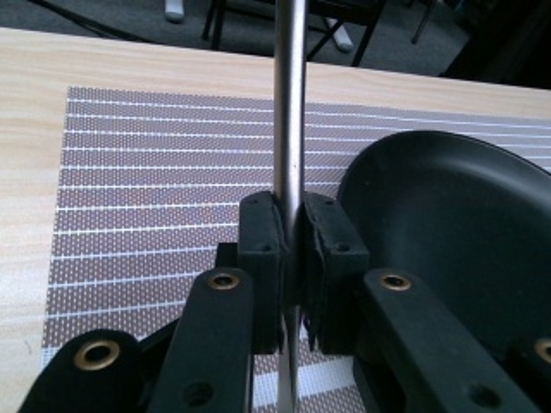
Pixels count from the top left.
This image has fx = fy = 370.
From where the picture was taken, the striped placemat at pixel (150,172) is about 0.193 m away.
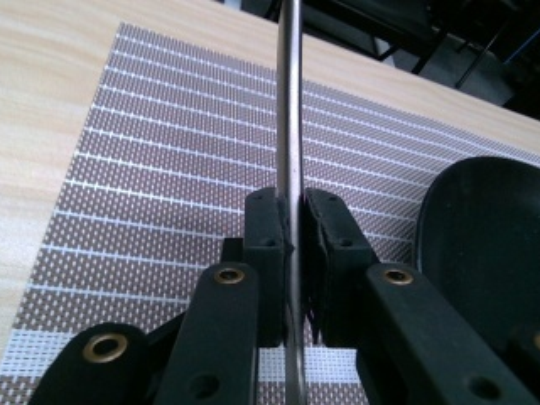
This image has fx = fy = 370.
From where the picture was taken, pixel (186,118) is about 0.162 m away.
